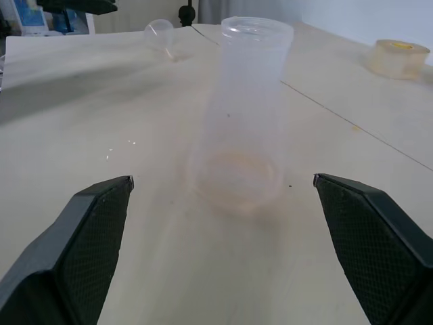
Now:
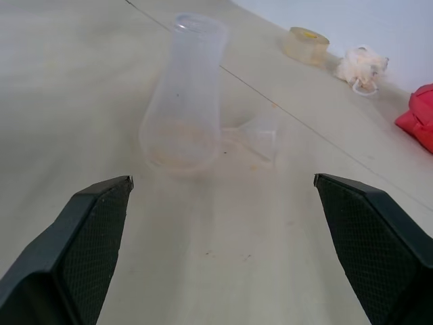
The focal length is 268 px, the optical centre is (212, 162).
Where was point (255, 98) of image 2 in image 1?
[331, 121]
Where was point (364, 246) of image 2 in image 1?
on the gripper
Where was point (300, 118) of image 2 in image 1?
[392, 143]
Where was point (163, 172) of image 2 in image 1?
[212, 209]
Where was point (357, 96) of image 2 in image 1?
out of view
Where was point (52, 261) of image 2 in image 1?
on the gripper
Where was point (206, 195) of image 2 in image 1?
[263, 240]
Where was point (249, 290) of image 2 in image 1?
out of view
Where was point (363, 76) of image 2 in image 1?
out of view
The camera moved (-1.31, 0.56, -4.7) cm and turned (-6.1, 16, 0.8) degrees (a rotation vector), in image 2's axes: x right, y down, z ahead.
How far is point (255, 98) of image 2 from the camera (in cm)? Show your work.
In image 1: (331, 121)
Lens distortion: small
Without the rotation = (331, 121) rotated by (6.1, -16, -0.8) degrees = (250, 94)
Disparity in x = 250 - 255 = -5 px, too small to triangulate
Depth ~ 42.7 cm
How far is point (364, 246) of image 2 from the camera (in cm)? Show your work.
In image 1: it moves with the camera, so can't triangulate
Depth ~ 7.2 cm
